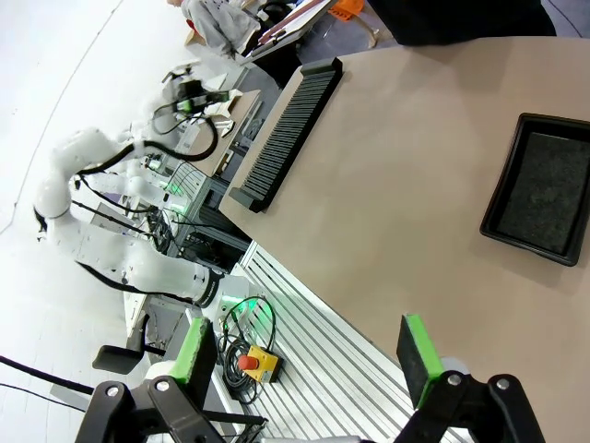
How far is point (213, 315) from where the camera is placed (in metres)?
0.97

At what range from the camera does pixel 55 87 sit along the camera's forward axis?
346.8 cm

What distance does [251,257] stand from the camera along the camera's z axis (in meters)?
1.14

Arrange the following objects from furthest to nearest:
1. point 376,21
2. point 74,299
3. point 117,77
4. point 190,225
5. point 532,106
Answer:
1. point 117,77
2. point 74,299
3. point 376,21
4. point 190,225
5. point 532,106

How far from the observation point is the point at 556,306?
0.28 meters

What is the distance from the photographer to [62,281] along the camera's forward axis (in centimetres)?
365.4

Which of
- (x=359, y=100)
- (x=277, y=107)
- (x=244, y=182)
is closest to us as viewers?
(x=359, y=100)

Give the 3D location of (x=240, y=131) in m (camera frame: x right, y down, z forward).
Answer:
(-0.324, -0.562, 1.862)

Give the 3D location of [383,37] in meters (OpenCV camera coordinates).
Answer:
(0.758, -1.652, 2.481)

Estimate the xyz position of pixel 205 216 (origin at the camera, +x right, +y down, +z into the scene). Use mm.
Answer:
(-593, -76, 2117)

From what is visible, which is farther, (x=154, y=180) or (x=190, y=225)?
(x=154, y=180)

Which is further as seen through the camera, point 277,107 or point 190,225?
point 190,225

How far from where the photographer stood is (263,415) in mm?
779

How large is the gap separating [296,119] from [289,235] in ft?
1.18

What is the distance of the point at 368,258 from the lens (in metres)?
0.54

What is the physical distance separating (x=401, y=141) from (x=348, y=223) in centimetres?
18.5

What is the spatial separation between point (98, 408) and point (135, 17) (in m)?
5.14

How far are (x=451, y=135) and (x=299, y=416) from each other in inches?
26.62

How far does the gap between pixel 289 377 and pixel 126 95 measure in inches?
179.75

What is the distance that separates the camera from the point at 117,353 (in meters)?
2.13

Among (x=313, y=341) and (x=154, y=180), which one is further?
(x=154, y=180)

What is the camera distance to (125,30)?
363.5 centimetres

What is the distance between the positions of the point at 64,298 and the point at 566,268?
4.58 metres
